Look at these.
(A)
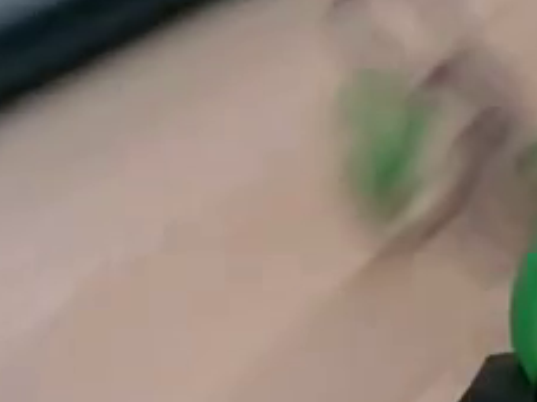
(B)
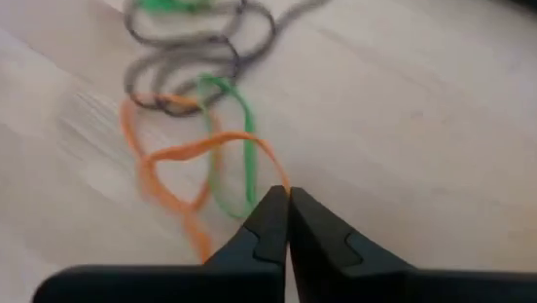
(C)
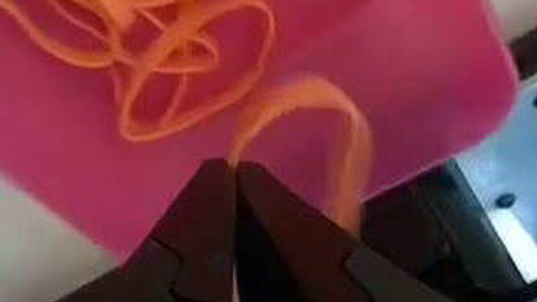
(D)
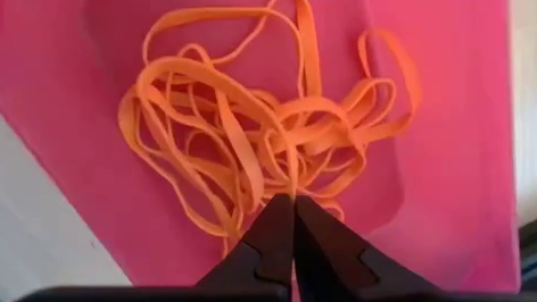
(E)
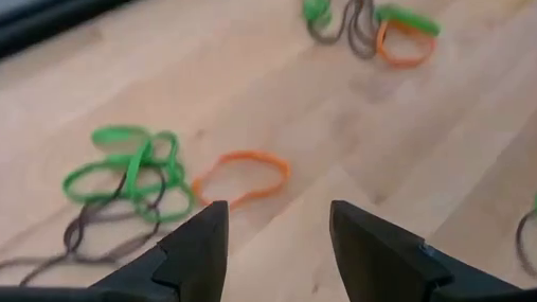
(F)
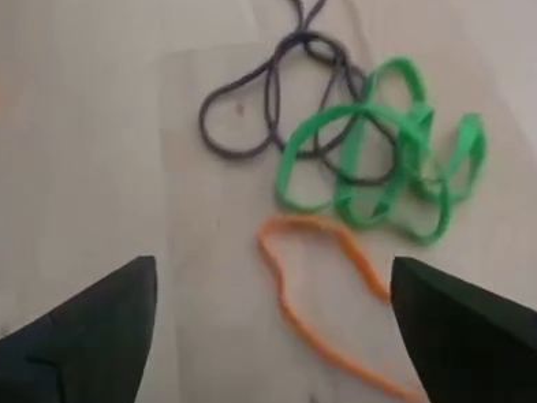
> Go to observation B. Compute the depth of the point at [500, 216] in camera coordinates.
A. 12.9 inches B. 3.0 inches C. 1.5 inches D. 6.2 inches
D.
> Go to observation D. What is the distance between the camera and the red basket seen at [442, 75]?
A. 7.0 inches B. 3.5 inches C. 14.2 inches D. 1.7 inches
A.
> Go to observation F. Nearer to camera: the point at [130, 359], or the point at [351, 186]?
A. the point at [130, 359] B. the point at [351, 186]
A.
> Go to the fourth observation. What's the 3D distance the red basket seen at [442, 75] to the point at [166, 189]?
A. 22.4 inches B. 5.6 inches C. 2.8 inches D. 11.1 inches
B.
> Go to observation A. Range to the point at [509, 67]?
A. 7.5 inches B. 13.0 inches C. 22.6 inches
B.
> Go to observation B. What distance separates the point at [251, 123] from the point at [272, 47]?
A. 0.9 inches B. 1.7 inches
B.
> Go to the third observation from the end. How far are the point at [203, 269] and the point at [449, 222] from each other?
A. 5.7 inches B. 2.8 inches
A.
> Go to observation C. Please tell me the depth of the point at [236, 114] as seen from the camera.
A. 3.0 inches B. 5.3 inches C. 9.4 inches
C.
